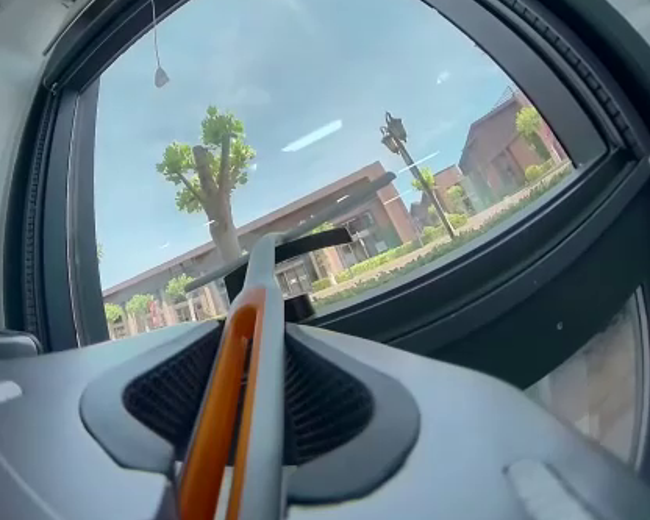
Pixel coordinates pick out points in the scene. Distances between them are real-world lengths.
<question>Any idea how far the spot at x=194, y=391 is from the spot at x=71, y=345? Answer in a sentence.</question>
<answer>The spot at x=194, y=391 and the spot at x=71, y=345 sit about 43.9 centimeters from each other.</answer>
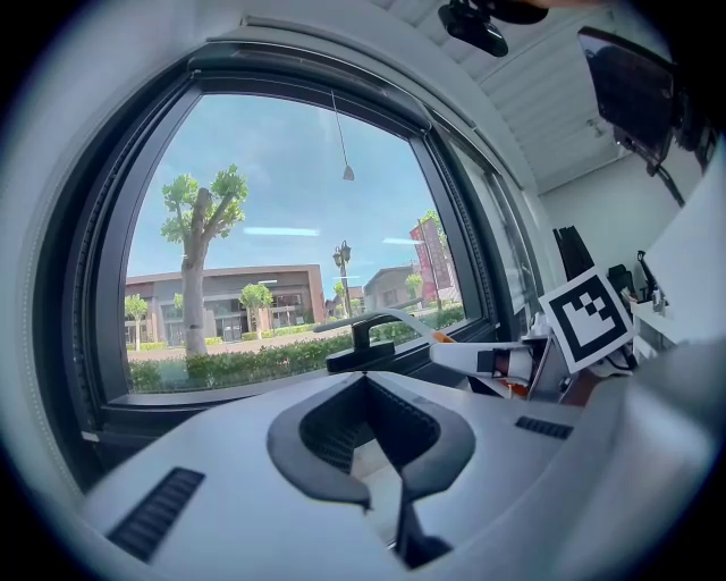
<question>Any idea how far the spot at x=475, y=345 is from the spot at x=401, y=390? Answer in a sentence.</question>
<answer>The spot at x=475, y=345 and the spot at x=401, y=390 sit about 11.0 centimeters from each other.</answer>
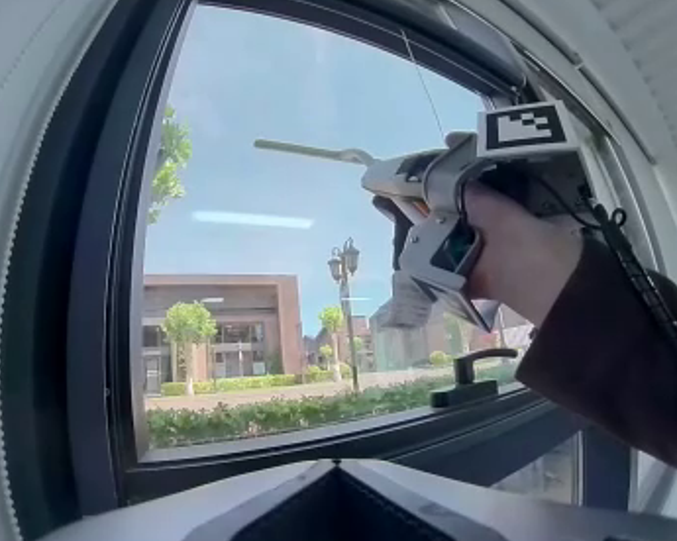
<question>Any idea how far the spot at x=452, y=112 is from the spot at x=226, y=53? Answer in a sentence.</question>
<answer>The spot at x=452, y=112 and the spot at x=226, y=53 sit about 51.6 centimeters from each other.</answer>
